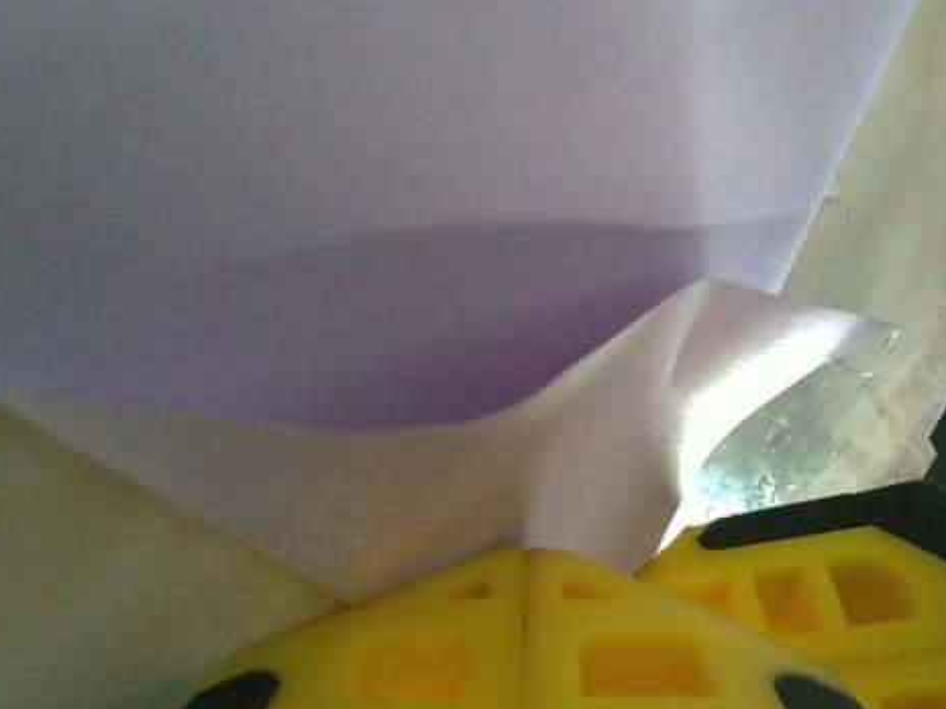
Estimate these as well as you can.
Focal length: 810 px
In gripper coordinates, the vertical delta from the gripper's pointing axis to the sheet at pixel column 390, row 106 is 6.0 cm up.
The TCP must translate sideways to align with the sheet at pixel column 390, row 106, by 0.9 cm left.
